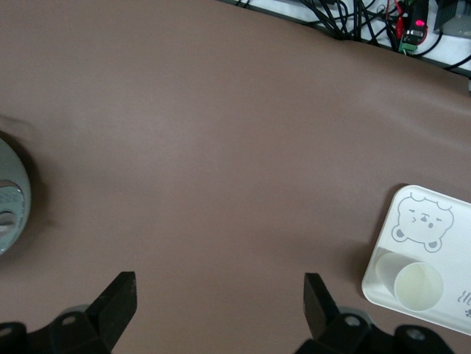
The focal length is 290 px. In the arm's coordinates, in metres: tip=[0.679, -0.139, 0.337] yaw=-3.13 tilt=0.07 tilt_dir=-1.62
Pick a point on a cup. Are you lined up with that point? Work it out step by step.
Cup: at (416, 284)
Spot straight below the gripper: (231, 212)
Offset right in the picture ≈ 0.288 m
Offset up in the picture ≈ -0.112 m
Picture right, in the arm's axes = (cos(yaw), sin(yaw)) = (cos(-3.13), sin(-3.13)) = (-1.000, -0.012)
Picture up, in the arm's axes = (-sin(yaw), cos(yaw)) = (0.012, -1.000)
Move = offset right × picture right + offset up × picture up = 0.288 × (-1.000, -0.012) + (-0.112) × (0.012, -1.000) = (-0.289, 0.109) m
New position = tip + move = (0.679, -0.139) + (-0.289, 0.109) = (0.390, -0.030) m
Distance to move = √((-0.289)² + 0.109²) = 0.309 m
Lined up (within 0.02 m)? 0.309 ≥ 0.02, so no
